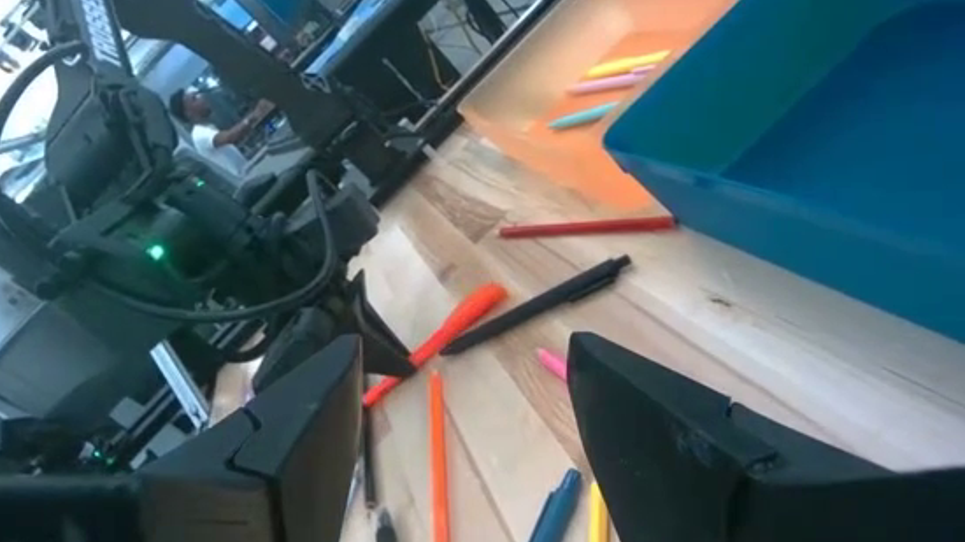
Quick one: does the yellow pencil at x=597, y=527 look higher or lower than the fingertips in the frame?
The yellow pencil at x=597, y=527 is lower in the frame.
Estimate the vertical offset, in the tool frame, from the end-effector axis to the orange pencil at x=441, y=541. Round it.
It's 18 cm down in the gripper's frame.
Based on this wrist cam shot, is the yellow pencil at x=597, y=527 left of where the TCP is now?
no
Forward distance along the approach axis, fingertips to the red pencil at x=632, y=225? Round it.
That'd be 24 cm.
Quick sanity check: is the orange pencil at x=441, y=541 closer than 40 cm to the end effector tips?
yes
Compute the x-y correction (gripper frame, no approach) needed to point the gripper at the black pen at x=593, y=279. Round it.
The alignment correction needed for the black pen at x=593, y=279 in gripper coordinates is 10 cm to the right and 8 cm down.
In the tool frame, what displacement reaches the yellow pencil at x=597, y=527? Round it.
Move the gripper 7 cm to the right, 13 cm down and 8 cm forward.
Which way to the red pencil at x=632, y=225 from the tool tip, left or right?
The red pencil at x=632, y=225? right.
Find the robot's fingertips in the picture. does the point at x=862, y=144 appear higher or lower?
The point at x=862, y=144 is higher in the picture.
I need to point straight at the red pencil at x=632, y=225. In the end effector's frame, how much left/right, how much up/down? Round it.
The in-plane displacement from the gripper axis to the red pencil at x=632, y=225 amounts to 13 cm to the right and 5 cm down.
